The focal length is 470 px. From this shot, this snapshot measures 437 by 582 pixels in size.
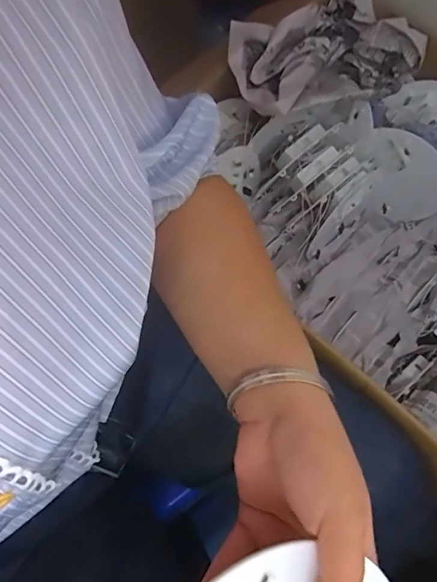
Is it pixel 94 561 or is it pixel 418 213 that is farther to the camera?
pixel 418 213

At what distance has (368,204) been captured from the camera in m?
0.698

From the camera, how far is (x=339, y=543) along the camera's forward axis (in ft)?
0.662

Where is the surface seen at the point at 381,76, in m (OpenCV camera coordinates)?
(0.195, -0.257, 0.555)

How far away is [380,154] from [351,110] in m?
0.070

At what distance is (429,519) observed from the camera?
1.551 feet

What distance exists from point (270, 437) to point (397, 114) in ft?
1.748

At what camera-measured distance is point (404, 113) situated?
0.616 metres

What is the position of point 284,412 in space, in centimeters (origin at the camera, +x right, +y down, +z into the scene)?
(3.3, 6.1, 23.1)

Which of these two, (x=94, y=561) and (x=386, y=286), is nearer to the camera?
(x=94, y=561)

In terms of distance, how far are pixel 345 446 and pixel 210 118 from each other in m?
0.210

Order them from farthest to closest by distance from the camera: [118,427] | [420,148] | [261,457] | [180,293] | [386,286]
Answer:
1. [386,286]
2. [420,148]
3. [118,427]
4. [180,293]
5. [261,457]

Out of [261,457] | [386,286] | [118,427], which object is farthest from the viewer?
[386,286]

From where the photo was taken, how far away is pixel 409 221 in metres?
0.670

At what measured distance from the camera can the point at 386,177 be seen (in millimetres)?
646

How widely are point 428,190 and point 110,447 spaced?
1.684 feet

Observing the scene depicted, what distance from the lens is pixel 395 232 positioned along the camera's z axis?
66.3 centimetres

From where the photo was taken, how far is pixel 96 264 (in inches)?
18.27

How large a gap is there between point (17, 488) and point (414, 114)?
2.022 ft

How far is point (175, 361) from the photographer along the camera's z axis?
40.8 centimetres

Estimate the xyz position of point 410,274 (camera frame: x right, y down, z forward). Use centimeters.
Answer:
(26.5, -2.3, 63.9)

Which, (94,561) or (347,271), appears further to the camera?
(347,271)

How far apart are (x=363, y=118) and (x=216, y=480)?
1.595ft
